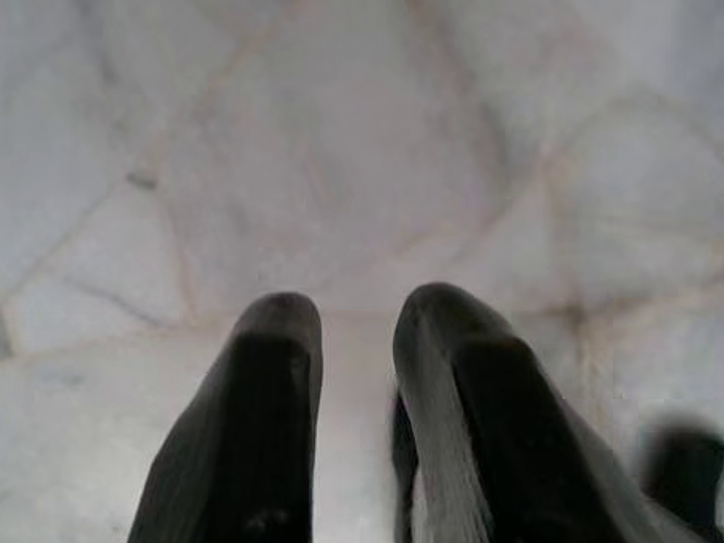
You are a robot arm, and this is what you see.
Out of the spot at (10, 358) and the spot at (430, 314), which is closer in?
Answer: It looks like the spot at (430, 314) is nearer.
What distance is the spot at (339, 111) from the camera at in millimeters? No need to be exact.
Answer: I'd estimate 691 millimetres.
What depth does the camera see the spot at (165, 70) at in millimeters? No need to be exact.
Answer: Around 697 millimetres.
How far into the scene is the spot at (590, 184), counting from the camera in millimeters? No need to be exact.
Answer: The spot at (590, 184) sits about 684 millimetres away.
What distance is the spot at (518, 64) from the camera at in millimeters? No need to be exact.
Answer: Approximately 694 millimetres.
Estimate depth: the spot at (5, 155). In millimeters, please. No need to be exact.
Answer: The spot at (5, 155) sits about 691 millimetres away.
